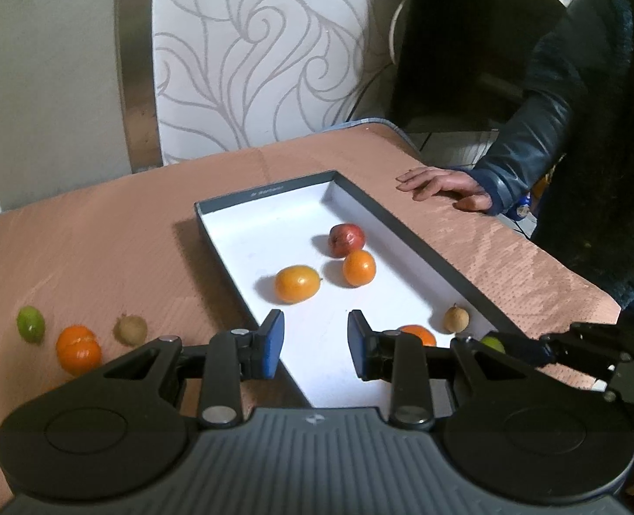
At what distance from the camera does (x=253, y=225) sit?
0.351 meters

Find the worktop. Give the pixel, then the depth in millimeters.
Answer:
(99, 247), 300 millimeters

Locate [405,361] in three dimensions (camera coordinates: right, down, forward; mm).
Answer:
(25, 29, 87)

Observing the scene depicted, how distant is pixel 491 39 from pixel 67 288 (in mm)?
915

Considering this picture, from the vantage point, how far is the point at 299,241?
1.116 ft

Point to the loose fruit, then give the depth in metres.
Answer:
[78,346], 0.188 metres

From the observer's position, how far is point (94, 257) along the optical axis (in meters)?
0.289

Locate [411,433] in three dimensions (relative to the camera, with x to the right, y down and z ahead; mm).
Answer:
(19, 35, 56)

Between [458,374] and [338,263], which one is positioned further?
[338,263]

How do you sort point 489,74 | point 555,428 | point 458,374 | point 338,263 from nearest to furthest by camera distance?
1. point 555,428
2. point 458,374
3. point 338,263
4. point 489,74

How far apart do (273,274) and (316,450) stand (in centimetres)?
25.4

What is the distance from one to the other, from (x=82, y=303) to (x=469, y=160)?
1130 millimetres

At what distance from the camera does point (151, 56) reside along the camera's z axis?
1.199ft

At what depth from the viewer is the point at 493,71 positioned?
643 mm

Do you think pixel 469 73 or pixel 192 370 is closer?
pixel 192 370

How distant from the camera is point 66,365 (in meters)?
0.182

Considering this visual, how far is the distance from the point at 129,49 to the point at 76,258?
30.5 centimetres

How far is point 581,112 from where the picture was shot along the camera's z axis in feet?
1.127

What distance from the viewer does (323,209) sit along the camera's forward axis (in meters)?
0.388
